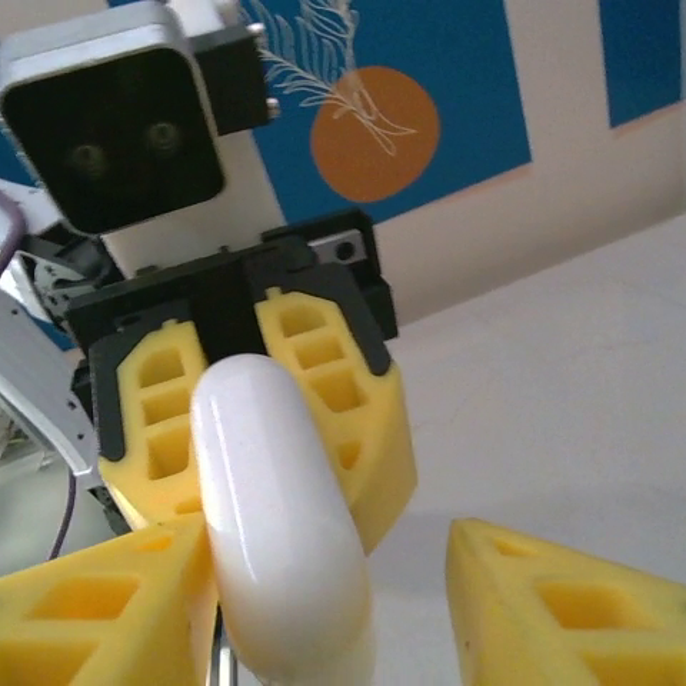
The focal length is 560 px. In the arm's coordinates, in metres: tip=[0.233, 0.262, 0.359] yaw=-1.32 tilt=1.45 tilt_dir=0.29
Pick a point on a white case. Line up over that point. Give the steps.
White case: pixel (275, 500)
Where the gripper would land: (336, 544)
Error right in the image ≈ -0.002 m
Error up in the image ≈ -0.006 m, ignoring height (the point only appears above the landing spot because of the viewpoint)
Image right, in the arm's axes = (cos(yaw), sin(yaw)) = (cos(-1.32), sin(-1.32)) = (0.248, -0.969)
Image up, in the arm's axes = (-sin(yaw), cos(yaw)) = (0.969, 0.248)
Move = error right * image right + error up * image up = -0.002 * (0.248, -0.969) + (-0.006) * (0.969, 0.248) = (-0.006, 0.000) m
New position = tip + move = (0.233, 0.262) + (-0.006, 0.000) = (0.227, 0.262) m
Distance to move = sqrt((-0.006)^2 + 0.000^2) = 0.006 m
Lined up to begin with (within 0.02 m)? 0.006 < 0.02, so yes
